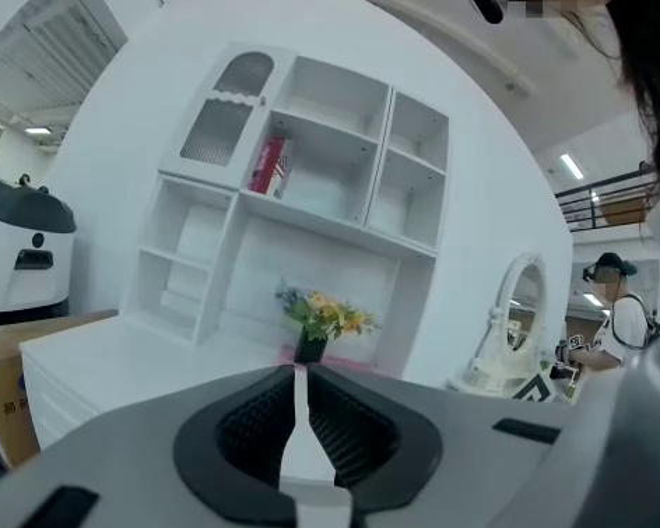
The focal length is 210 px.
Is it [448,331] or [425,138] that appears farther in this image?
[448,331]

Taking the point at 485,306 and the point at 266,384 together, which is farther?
the point at 485,306

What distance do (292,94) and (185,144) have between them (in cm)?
58.1

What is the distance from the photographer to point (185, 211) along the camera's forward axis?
2.391ft

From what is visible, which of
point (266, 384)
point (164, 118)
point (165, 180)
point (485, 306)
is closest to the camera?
point (266, 384)

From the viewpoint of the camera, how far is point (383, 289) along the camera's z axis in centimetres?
94.4

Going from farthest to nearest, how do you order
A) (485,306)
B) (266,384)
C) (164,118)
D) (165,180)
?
(485,306)
(164,118)
(165,180)
(266,384)

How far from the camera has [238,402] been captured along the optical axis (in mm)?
63

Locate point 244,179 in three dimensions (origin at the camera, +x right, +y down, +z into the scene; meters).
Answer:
(-0.262, -0.268, 0.595)

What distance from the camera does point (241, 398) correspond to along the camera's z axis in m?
0.066

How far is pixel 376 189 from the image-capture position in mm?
693

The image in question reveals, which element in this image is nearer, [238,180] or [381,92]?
[238,180]

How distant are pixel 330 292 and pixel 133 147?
1193 mm

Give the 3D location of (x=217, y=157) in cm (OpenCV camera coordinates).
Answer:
(-34.7, -34.6, 56.7)

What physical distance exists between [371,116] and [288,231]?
0.702 metres

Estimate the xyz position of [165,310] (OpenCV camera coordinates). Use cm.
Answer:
(-64.1, 18.8, 66.8)

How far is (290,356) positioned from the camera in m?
0.717

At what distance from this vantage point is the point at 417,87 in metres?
1.051

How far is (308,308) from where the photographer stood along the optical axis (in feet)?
2.372

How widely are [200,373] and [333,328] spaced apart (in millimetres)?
405

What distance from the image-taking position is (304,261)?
0.862 m

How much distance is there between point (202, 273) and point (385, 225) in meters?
0.828

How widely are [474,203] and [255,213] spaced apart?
1.185m
